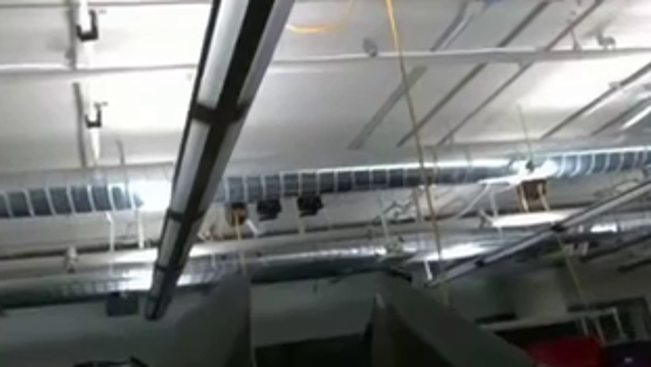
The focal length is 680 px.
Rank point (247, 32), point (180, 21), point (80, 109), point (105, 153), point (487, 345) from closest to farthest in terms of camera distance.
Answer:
point (487, 345) → point (247, 32) → point (180, 21) → point (80, 109) → point (105, 153)

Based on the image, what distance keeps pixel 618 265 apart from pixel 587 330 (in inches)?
25.96

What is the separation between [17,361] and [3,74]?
266.4 cm

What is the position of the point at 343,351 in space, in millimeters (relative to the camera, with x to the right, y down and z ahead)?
(114, 1267, 5126)

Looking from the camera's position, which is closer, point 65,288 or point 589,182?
point 65,288

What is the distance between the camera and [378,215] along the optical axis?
5.37 meters

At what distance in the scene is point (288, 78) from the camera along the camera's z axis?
3716mm

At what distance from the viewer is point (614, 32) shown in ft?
13.22

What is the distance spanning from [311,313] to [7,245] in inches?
91.80

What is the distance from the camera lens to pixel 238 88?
2085 millimetres

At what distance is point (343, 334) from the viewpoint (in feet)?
16.98

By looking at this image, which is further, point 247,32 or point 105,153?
point 105,153

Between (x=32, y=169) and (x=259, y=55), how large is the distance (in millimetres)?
2707

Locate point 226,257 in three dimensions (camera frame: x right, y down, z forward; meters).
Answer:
(-0.770, 0.564, 5.084)

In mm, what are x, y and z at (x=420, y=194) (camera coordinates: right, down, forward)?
(705, 89, 5312)

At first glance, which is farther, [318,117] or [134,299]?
[134,299]

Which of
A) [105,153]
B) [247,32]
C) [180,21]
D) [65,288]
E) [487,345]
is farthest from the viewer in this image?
[65,288]

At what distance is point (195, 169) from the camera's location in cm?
270.6

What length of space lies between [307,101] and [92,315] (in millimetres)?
2516

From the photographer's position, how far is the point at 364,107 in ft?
13.71

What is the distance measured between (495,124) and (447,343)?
194.46 inches

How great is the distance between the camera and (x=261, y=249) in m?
5.09

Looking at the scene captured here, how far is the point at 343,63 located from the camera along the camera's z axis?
351.3 centimetres
